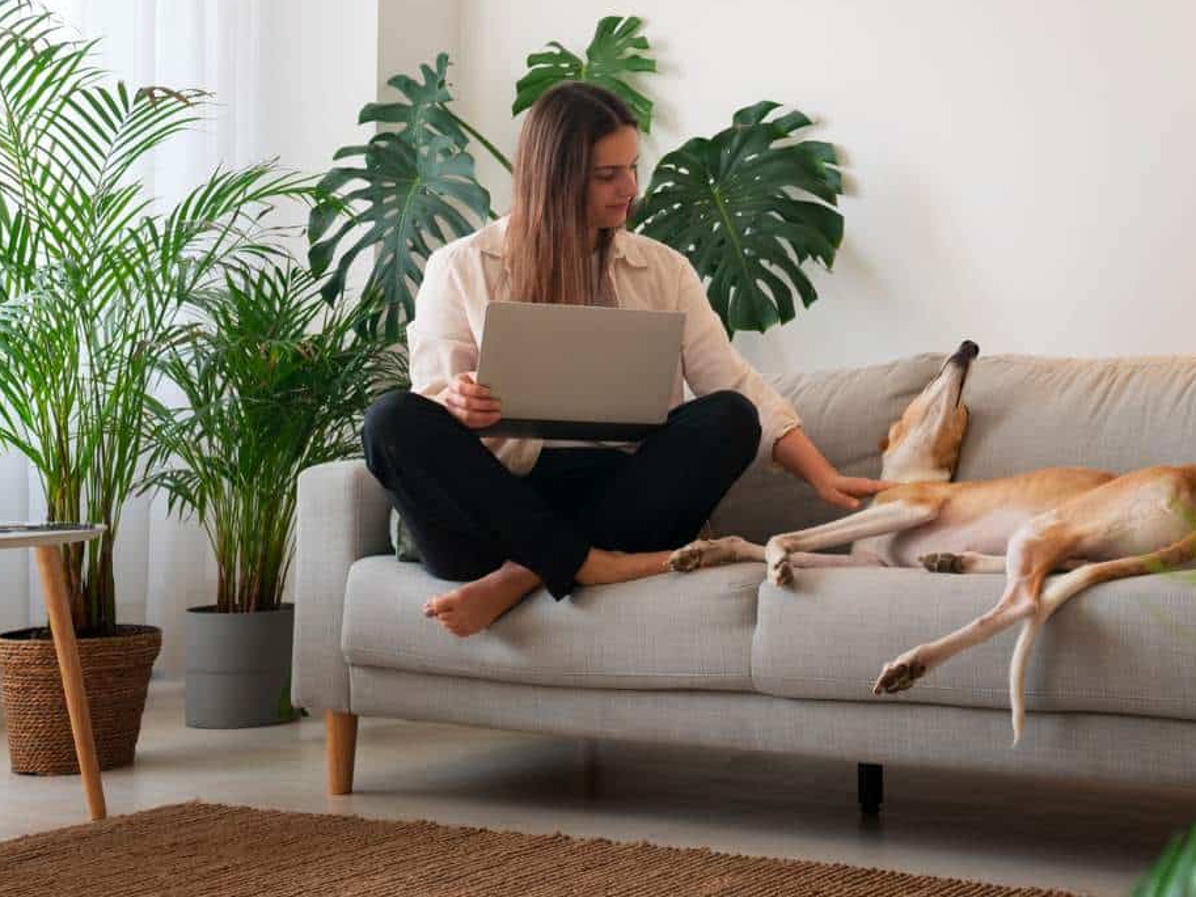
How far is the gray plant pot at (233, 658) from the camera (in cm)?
359.0
